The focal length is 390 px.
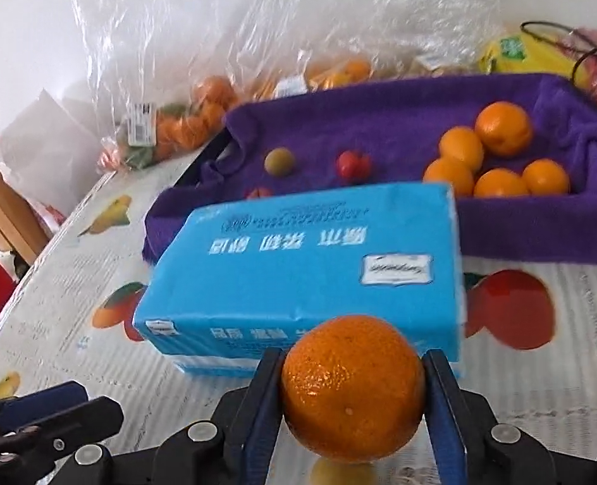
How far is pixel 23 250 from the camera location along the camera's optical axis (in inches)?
32.35

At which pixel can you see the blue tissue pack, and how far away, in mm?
[315, 273], 159 mm

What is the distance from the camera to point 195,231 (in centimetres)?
20.9

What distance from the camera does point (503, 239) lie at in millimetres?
195

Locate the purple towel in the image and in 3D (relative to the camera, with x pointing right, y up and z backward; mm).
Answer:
[587,222], at (153, 12, -167)

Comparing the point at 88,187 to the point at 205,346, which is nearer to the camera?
the point at 205,346

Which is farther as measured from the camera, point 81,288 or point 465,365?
point 81,288

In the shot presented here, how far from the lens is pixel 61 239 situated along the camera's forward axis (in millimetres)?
422

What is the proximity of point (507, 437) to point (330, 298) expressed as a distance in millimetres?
90

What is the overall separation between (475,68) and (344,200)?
26.4cm

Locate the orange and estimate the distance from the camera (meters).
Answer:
(353, 390), 0.090 meters

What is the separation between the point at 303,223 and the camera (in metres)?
0.182

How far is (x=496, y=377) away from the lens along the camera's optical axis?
0.155 meters

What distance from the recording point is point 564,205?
17.1cm

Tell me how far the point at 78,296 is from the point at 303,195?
24.8 centimetres

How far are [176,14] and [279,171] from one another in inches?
11.62

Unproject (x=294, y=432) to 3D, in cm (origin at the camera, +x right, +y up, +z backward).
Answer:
(-0.2, -5.2, -9.8)

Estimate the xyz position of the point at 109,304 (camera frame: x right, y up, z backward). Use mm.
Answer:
(-157, -48, -291)

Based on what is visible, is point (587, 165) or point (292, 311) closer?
point (292, 311)

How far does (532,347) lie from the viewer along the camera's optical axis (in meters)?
0.158
